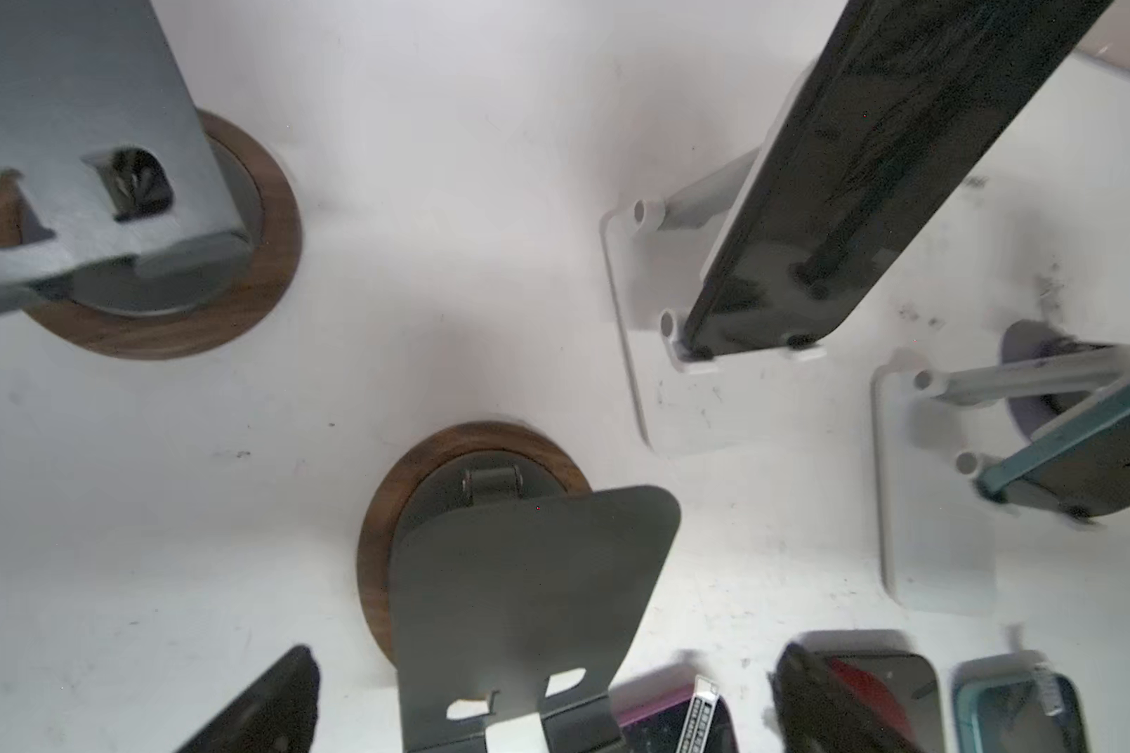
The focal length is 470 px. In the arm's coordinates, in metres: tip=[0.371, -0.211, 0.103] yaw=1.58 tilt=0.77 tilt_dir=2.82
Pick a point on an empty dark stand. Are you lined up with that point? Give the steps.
Empty dark stand: pixel (514, 605)
Spot straight below the gripper: (514, 639)
Error right in the image ≈ -0.002 m
Error up in the image ≈ 0.009 m
Image right, in the arm's axes = (cos(yaw), sin(yaw)) = (cos(1.58), sin(1.58)) = (-0.009, 1.000)
Image up, in the arm's axes = (-sin(yaw), cos(yaw)) = (-1.000, -0.009)
Move = error right × image right + error up × image up = -0.002 × (-0.009, 1.000) + 0.009 × (-1.000, -0.009) = (-0.009, -0.002) m
Target = tip + move = (0.371, -0.211) + (-0.009, -0.002) = (0.362, -0.213) m
Distance to move = √((-0.009)² + (-0.002)²) = 0.009 m
Lined up (within 0.02 m)? 0.009 < 0.02, so yes
